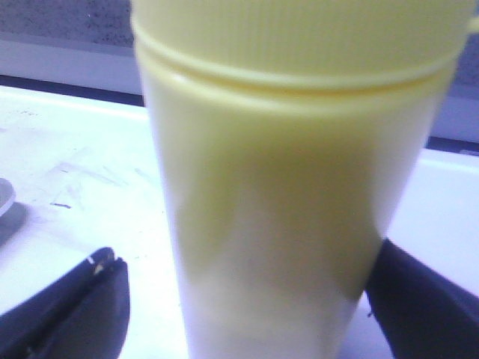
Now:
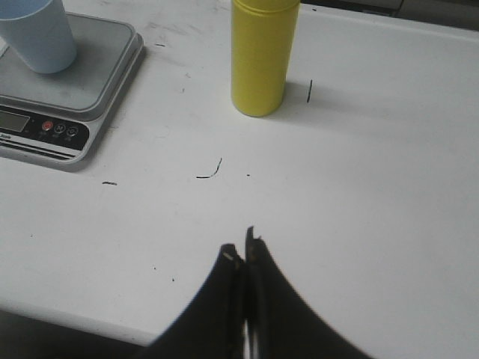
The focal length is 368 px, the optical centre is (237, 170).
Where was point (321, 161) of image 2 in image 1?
out of view
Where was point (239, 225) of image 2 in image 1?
out of view
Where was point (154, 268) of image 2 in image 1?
out of view
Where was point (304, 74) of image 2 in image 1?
hidden
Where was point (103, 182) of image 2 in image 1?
out of view
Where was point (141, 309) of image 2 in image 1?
out of view
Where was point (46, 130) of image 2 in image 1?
out of view
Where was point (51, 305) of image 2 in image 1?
out of view
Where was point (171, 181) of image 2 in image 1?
out of view
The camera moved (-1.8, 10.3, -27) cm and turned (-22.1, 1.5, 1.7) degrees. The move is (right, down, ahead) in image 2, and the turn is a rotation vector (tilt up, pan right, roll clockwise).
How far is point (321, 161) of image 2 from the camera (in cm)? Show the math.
In image 1: out of view, so can't triangulate
Estimated depth ≈ 41.4 cm
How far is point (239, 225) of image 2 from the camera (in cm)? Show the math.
In image 1: out of view, so can't triangulate
Estimated depth ≈ 37.3 cm
